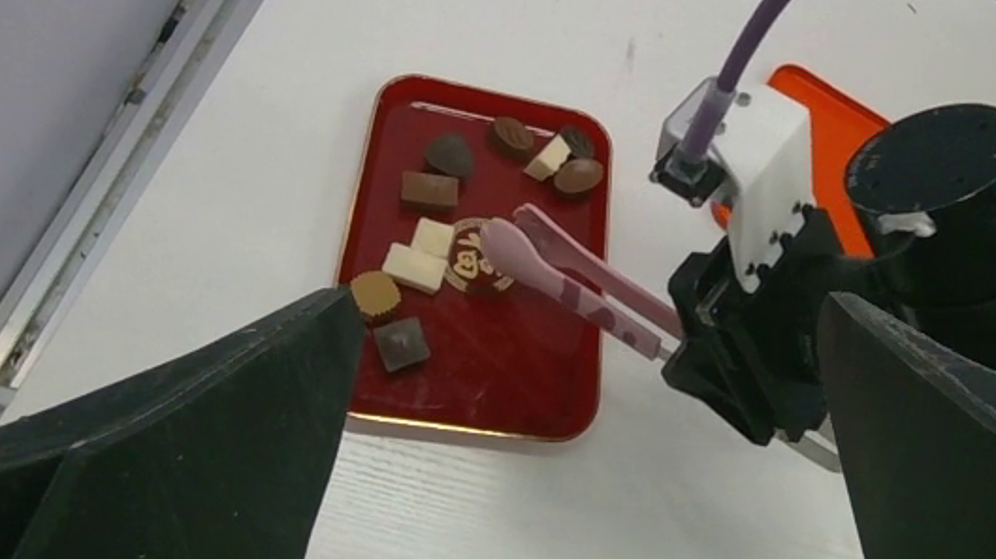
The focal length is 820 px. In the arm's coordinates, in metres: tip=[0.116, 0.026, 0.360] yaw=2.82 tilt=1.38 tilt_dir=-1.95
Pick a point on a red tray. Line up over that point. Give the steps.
Red tray: at (505, 384)
Where the gripper would land: (415, 529)
Error right in the image ≈ 0.045 m
Error up in the image ≈ 0.087 m
Image right, in the arm's axes = (cos(yaw), sin(yaw)) = (cos(2.82), sin(2.82)) = (-0.949, 0.316)
Image up, in the arm's axes = (-sin(yaw), cos(yaw)) = (-0.316, -0.949)
Move = error right × image right + error up × image up = 0.045 × (-0.949, 0.316) + 0.087 × (-0.316, -0.949) = (-0.070, -0.068) m
Target = tip + move = (0.116, 0.026) + (-0.070, -0.068) = (0.046, -0.042) m
Length of the move = √((-0.070)² + (-0.068)²) = 0.098 m
Already lined up (within 0.02 m)? 0.098 ≥ 0.02, so no
